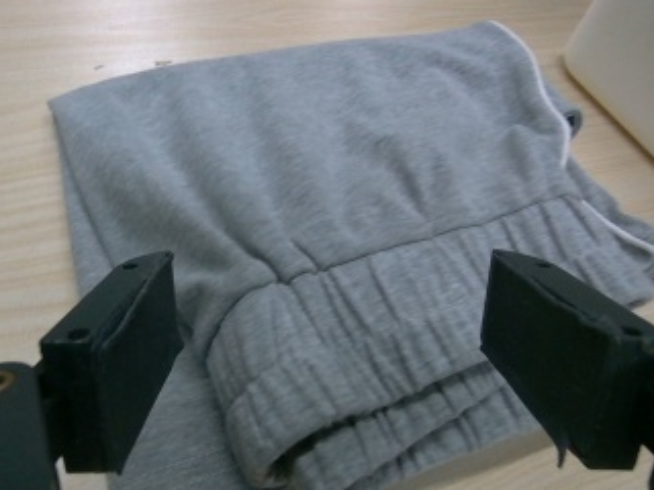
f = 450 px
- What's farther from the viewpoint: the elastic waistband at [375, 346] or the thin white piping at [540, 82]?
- Looks like the thin white piping.
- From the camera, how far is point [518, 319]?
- 83mm.
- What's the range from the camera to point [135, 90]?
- Around 187mm.
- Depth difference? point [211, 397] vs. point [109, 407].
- 67mm more distance.
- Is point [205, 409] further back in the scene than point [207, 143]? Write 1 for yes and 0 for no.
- 0
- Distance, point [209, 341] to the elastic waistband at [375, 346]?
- Roughly 50mm.
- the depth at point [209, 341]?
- The camera is 133mm from point [209, 341].
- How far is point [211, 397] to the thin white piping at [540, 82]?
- Best guess: 200mm.
